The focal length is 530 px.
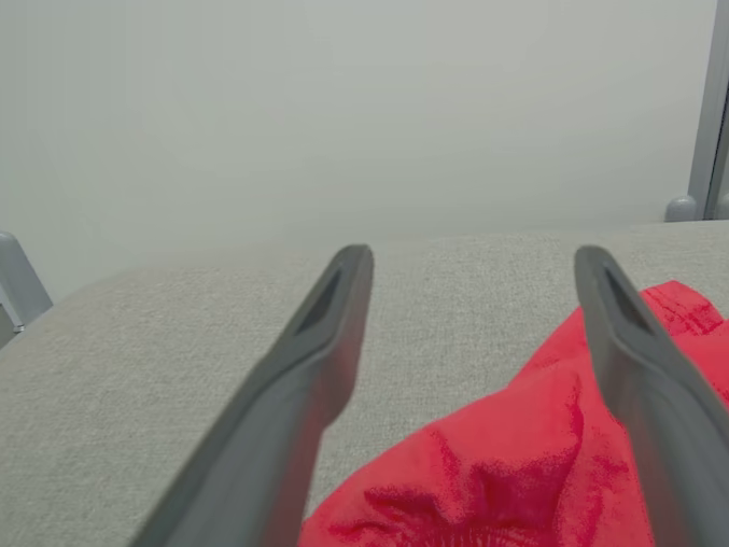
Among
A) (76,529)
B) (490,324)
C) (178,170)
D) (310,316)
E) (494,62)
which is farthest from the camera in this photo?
(178,170)

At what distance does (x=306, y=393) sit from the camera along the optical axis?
0.08 m

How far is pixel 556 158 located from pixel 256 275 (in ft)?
1.31

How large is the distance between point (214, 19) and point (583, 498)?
0.63 m

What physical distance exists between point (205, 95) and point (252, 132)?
6.8cm

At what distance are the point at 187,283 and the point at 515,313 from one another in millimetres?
254

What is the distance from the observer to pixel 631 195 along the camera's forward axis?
63.2cm

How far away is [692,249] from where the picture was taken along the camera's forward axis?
333 millimetres

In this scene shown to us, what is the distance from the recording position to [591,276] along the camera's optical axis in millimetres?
87

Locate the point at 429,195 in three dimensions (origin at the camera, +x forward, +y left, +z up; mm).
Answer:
(693, -85, 103)

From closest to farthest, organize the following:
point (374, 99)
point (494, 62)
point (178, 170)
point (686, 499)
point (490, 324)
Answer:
point (686, 499), point (490, 324), point (494, 62), point (374, 99), point (178, 170)

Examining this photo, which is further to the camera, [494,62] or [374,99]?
[374,99]

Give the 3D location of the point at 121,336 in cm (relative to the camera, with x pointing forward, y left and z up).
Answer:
(38.6, 15.3, -3.9)

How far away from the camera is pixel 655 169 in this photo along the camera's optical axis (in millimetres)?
605

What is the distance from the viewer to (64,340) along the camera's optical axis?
1.321ft

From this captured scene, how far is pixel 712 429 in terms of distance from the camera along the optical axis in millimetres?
59

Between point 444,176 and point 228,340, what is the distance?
40.4 cm

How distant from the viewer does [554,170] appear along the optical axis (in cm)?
63.6

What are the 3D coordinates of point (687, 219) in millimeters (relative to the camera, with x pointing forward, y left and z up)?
(629, -429, 70)

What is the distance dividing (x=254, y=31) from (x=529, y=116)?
33.2 centimetres

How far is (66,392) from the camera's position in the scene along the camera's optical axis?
13.66 inches

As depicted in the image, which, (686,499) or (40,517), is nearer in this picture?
(686,499)

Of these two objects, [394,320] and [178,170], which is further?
[178,170]
